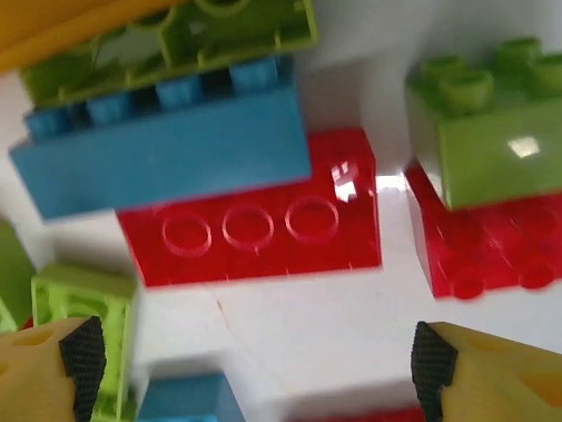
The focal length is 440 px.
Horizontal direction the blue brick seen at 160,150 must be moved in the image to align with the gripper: right.
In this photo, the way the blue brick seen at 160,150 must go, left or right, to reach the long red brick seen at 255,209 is right.
